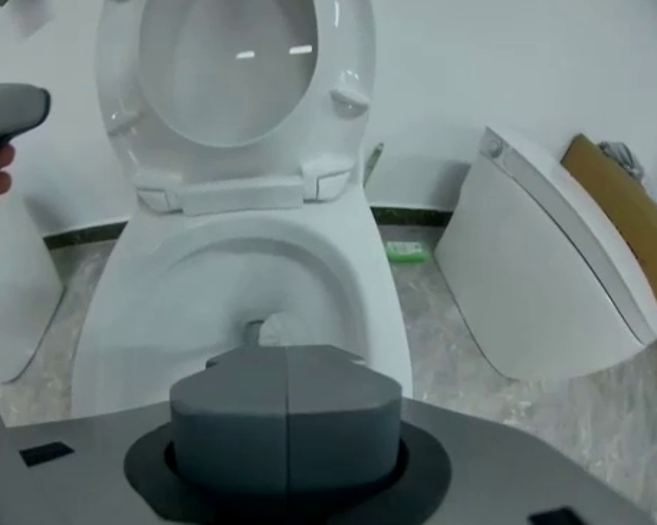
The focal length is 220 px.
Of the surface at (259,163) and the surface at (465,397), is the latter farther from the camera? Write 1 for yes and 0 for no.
1
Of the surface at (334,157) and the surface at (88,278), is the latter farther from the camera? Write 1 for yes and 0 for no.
1
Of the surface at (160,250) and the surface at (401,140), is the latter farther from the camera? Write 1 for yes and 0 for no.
1
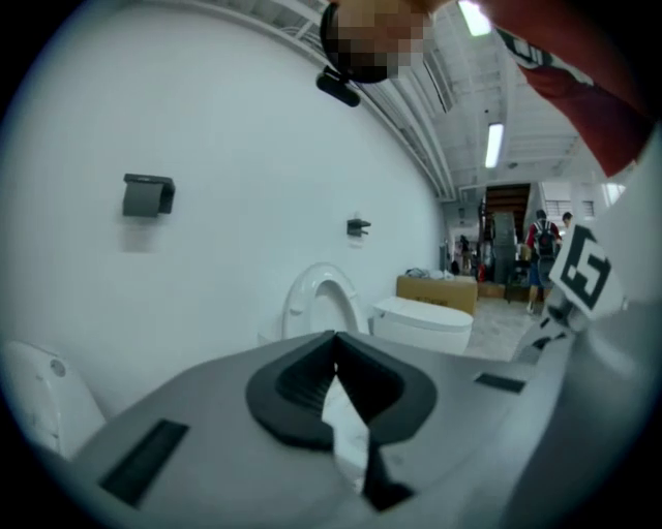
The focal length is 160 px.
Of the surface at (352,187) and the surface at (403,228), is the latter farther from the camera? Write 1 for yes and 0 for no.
1
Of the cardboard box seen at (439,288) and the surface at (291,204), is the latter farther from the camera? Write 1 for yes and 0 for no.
0
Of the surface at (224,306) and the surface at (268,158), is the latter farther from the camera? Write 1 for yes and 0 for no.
1
